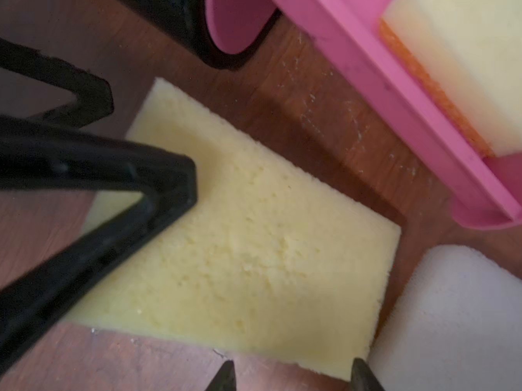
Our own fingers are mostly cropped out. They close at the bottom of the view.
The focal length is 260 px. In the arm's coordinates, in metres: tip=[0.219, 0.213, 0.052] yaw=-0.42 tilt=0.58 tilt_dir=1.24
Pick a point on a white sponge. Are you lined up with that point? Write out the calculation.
White sponge: at (520, 353)
Spot straight below the gripper: (297, 368)
Gap right in the image: about 0.093 m
Gap up in the image: about 0.004 m
Image right, in the arm's axes = (cos(yaw), sin(yaw)) = (cos(-0.42), sin(-0.42)) = (0.913, -0.408)
Image up, in the arm's axes = (-sin(yaw), cos(yaw)) = (0.408, 0.913)
Move = gap right * image right + gap up * image up = 0.093 * (0.913, -0.408) + 0.004 * (0.408, 0.913) = (0.087, -0.034) m
Target = tip + move = (0.219, 0.213) + (0.087, -0.034) = (0.306, 0.179) m
Distance to move = sqrt(0.087^2 + (-0.034)^2) = 0.093 m
Lined up (within 0.02 m)? 0.093 >= 0.02, so no
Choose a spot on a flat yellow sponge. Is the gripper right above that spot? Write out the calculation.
Flat yellow sponge: at (258, 240)
Spot straight below the gripper: (297, 368)
Gap right in the image: about -0.014 m
Gap up in the image: about 0.046 m
Image right, in the arm's axes = (cos(yaw), sin(yaw)) = (cos(-0.42), sin(-0.42)) = (0.913, -0.408)
Image up, in the arm's axes = (-sin(yaw), cos(yaw)) = (0.408, 0.913)
Move = gap right * image right + gap up * image up = -0.014 * (0.913, -0.408) + 0.046 * (0.408, 0.913) = (0.006, 0.048) m
Target = tip + move = (0.219, 0.213) + (0.006, 0.048) = (0.225, 0.261) m
Distance to move = sqrt(0.006^2 + 0.048^2) = 0.048 m
Lined up (within 0.02 m)? 0.048 >= 0.02, so no
